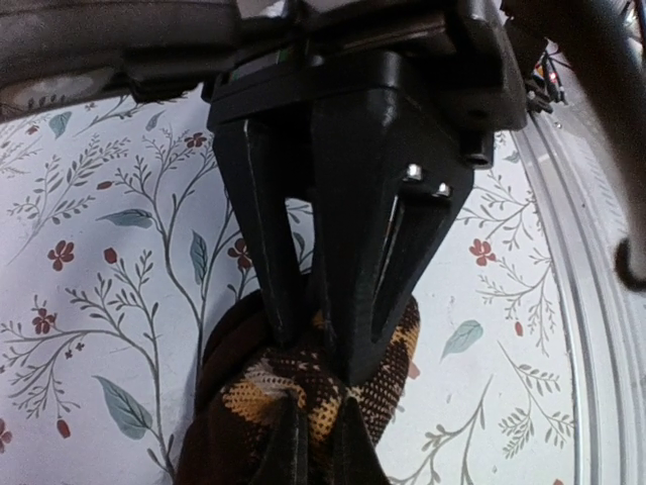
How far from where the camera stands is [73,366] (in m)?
0.112

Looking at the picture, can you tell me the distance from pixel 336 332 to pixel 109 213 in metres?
0.140

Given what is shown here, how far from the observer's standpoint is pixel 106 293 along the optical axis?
0.134m

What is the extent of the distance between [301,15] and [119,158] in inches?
6.04

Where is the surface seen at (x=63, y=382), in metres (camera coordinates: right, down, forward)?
(-0.106, 0.060, 0.107)

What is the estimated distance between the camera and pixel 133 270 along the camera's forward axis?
0.143 metres

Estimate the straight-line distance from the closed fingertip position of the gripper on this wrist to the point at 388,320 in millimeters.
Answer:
34

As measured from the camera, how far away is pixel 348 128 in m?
0.070

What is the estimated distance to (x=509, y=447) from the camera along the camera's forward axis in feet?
0.395

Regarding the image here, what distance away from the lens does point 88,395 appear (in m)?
0.107

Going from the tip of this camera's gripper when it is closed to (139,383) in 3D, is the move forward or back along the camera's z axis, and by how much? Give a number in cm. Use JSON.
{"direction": "forward", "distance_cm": 2.2}

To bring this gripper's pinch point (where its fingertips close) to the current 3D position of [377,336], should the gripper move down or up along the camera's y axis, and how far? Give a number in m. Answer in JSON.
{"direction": "up", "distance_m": 0.024}

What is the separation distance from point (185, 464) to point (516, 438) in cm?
14.0

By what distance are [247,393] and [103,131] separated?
19.6cm

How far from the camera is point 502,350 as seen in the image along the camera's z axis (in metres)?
0.149

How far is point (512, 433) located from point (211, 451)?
0.426ft

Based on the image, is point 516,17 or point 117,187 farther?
point 516,17

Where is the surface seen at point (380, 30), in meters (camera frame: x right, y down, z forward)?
(0.014, -0.048, 0.070)

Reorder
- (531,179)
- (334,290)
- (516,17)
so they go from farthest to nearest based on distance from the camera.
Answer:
(516,17) > (531,179) > (334,290)

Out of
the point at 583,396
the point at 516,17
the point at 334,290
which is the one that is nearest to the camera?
the point at 334,290

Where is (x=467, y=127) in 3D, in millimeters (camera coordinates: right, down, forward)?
(44, -33, 93)

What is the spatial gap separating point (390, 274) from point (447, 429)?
81mm

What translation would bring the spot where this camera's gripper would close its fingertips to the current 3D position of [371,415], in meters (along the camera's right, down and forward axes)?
(0.016, 0.003, 0.002)

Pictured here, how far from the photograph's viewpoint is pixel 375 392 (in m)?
0.097

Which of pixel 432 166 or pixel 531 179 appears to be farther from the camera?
pixel 531 179

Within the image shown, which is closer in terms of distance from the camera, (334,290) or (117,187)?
(334,290)

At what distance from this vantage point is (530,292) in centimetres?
17.3
